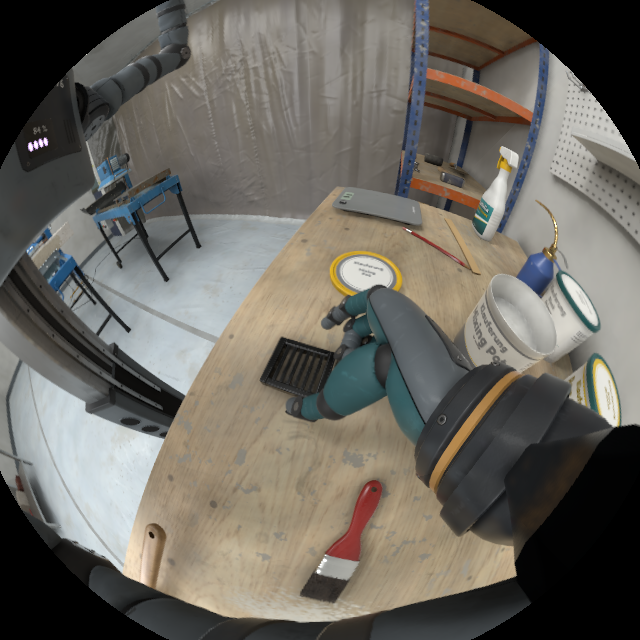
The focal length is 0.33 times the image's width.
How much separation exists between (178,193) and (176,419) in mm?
2120

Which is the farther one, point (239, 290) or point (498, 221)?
point (239, 290)

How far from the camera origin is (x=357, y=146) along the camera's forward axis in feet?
4.618

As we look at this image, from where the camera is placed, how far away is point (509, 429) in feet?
0.109

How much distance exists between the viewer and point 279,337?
26.3 centimetres

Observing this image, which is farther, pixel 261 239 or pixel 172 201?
pixel 172 201

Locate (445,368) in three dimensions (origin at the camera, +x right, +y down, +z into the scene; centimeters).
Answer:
(4.9, 1.9, 7.2)

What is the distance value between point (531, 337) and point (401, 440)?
0.209 meters

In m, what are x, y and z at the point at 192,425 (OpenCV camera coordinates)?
(-0.145, 0.120, 0.192)

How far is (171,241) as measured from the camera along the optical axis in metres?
2.145

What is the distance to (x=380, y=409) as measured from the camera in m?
0.208

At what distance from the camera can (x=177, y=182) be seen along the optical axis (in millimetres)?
1335

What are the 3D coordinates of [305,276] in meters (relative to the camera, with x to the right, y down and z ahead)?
(-0.023, -0.068, 0.328)

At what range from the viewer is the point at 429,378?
7.1 centimetres

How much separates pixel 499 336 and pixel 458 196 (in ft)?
2.276

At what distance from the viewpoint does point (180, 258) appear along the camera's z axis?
1.889m

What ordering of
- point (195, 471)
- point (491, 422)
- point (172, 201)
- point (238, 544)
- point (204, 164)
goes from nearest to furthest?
1. point (491, 422)
2. point (238, 544)
3. point (195, 471)
4. point (204, 164)
5. point (172, 201)

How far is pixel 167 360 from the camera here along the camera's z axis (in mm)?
1197

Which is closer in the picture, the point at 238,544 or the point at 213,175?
the point at 238,544

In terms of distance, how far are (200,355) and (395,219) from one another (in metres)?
1.328

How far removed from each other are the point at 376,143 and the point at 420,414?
2.035 meters

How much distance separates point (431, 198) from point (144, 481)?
304.9cm

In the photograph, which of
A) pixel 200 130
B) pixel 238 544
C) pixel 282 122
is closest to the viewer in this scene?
pixel 238 544
